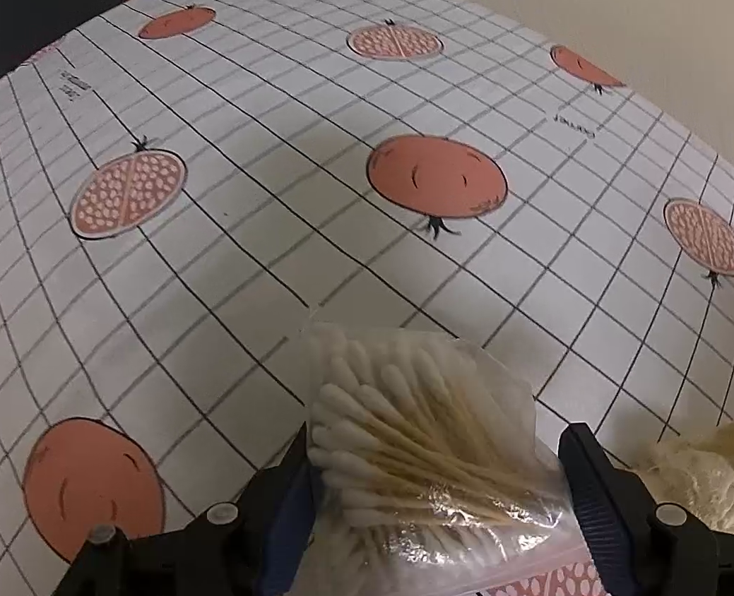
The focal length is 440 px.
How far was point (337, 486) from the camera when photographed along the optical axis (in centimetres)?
9.6

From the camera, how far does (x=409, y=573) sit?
90 mm

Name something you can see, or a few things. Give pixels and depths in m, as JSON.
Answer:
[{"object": "tablecloth", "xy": [275, 130], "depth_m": 0.224}]

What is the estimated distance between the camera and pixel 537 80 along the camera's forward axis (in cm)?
27.4

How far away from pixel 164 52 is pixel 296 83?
0.429ft

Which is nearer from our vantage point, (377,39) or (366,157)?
(366,157)

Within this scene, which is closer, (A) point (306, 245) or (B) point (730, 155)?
(A) point (306, 245)

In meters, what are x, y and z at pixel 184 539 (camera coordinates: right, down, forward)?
(-0.036, 0.044, 0.068)

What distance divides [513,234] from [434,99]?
0.359ft

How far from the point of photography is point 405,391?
0.332 ft

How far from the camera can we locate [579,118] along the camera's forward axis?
25.3 centimetres

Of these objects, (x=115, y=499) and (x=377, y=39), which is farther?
(x=377, y=39)

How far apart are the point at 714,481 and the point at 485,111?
234mm

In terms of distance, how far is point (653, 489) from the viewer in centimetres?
11.2

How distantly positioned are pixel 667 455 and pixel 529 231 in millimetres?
121

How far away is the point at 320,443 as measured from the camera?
9.9 cm

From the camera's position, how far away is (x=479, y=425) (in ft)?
0.322

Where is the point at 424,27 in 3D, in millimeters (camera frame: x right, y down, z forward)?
(38, -221, 302)
